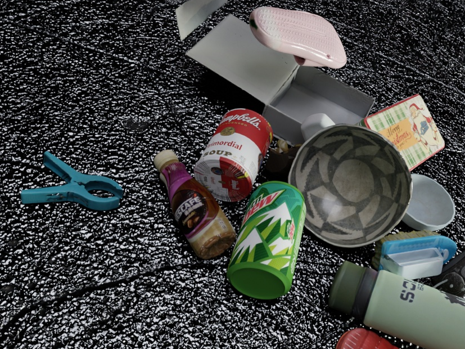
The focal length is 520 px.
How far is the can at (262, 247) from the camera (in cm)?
69.3
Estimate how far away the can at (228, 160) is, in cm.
76.9
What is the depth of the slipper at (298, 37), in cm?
87.1
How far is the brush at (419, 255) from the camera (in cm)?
75.5
